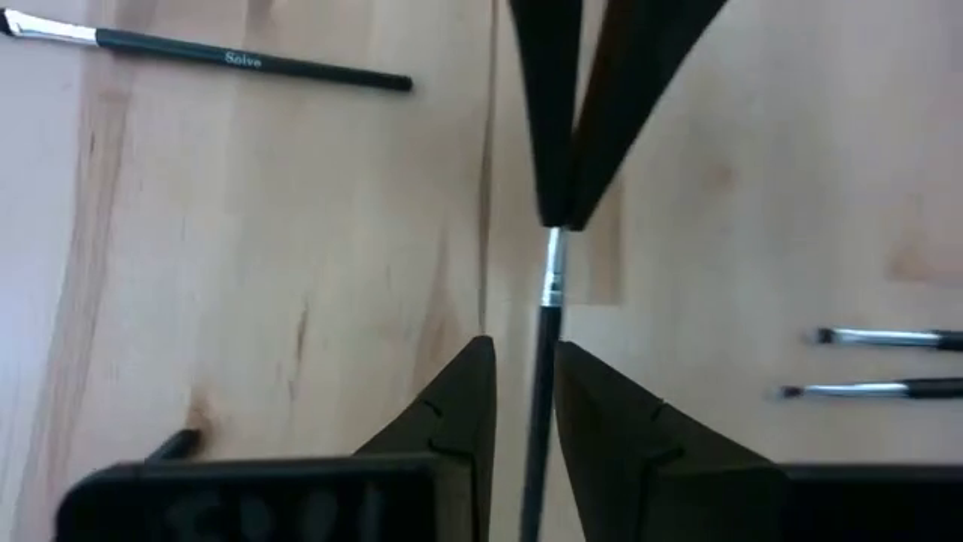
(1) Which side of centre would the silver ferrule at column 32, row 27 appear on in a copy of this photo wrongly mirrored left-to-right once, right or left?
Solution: Right
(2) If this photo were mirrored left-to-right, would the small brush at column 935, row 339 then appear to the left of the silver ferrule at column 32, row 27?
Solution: Yes
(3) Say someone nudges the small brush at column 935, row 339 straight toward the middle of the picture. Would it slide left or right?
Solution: Left
